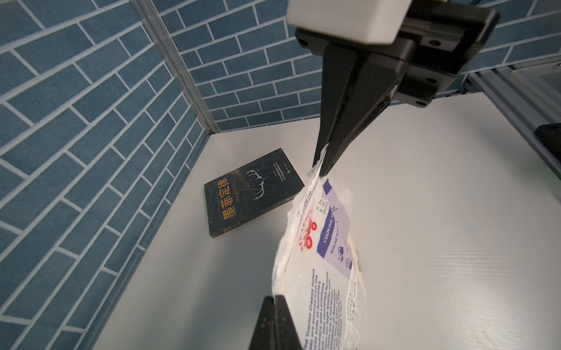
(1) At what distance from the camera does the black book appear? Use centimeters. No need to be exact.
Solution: 42cm.
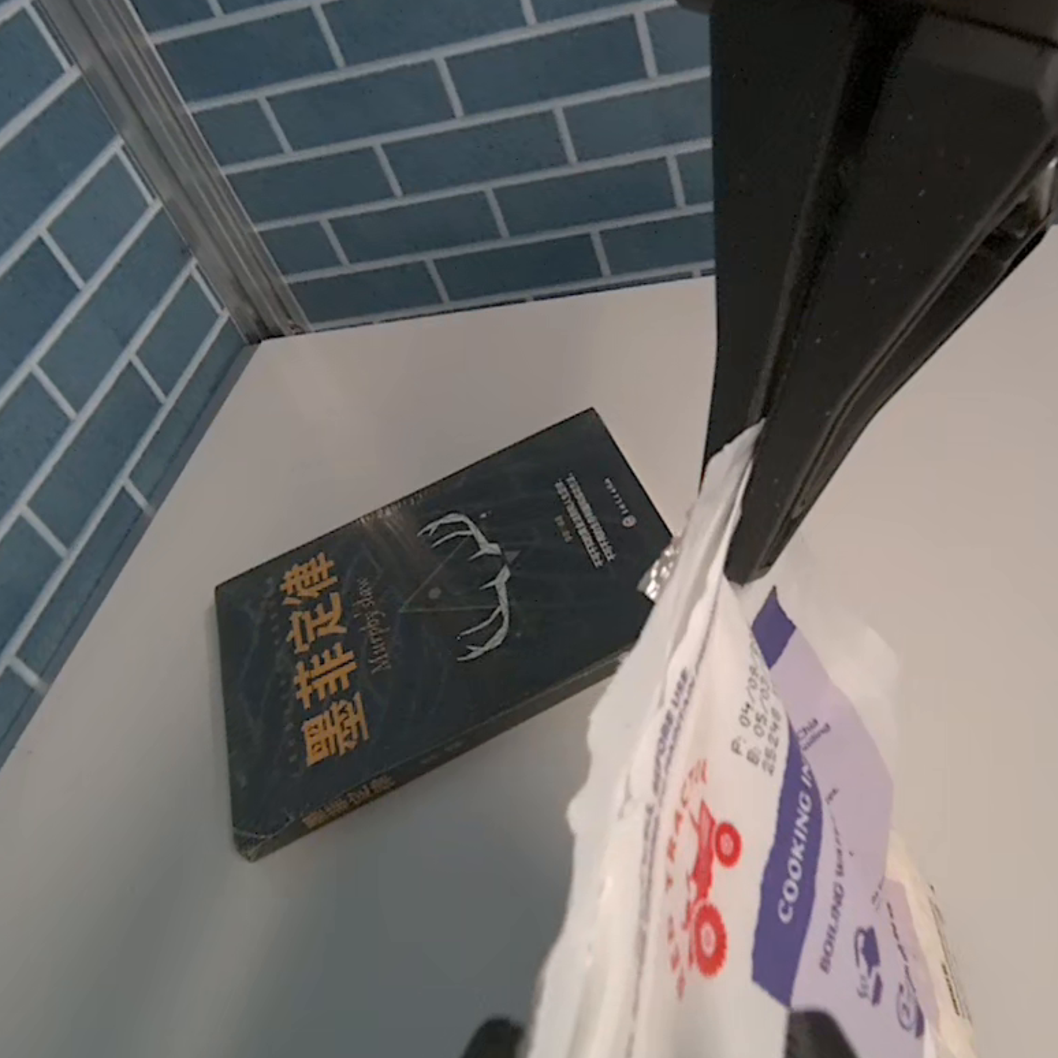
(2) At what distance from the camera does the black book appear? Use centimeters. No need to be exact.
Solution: 41cm.
